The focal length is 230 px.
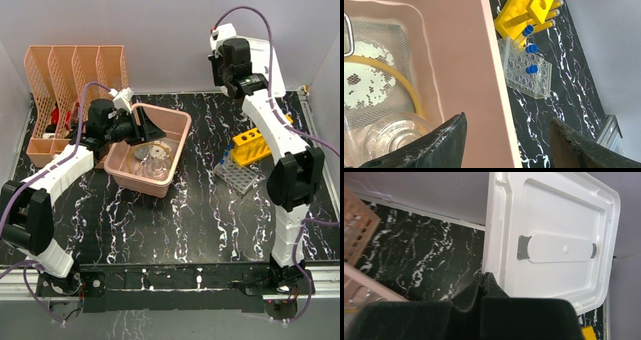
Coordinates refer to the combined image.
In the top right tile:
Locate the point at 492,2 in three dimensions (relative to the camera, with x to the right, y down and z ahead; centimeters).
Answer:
(0.1, -15.5, 45.1)

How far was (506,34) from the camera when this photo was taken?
0.442 metres

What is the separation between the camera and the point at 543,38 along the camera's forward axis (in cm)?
55.0

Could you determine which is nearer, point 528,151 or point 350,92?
point 350,92

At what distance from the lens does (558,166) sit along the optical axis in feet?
0.378

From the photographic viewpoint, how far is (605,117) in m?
0.717

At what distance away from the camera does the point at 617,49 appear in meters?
0.653

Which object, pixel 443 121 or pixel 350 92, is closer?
pixel 350 92

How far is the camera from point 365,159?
24.6 centimetres

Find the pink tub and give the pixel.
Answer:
(492, 120)

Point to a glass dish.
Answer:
[389,133]

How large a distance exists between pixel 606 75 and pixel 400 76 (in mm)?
627

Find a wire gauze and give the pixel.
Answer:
[360,80]

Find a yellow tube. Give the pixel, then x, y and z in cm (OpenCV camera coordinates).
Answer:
(376,63), at (-12.9, -2.3, 27.0)

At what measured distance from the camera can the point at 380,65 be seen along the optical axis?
0.273 metres

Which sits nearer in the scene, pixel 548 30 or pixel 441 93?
pixel 441 93

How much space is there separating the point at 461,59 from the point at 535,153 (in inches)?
11.62

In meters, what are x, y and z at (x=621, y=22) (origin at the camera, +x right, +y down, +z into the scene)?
(0.353, -0.169, 0.616)

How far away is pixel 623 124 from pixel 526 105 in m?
0.463

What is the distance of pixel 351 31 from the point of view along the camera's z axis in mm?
247

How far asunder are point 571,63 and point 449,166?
1.863 ft
